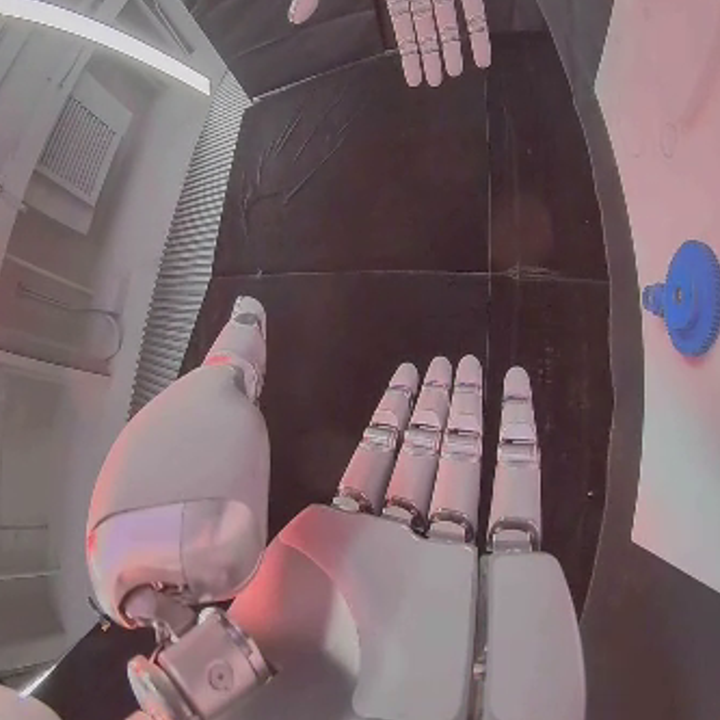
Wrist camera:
which farther pixel column 372, row 204 vs pixel column 571, row 342: pixel column 372, row 204
pixel column 561, row 308 depth from viewpoint (meters): 0.6
line length pixel column 372, row 204 to pixel column 561, row 308 (meters): 0.6
line length pixel column 571, row 342 to pixel column 163, row 81 (meters): 2.8
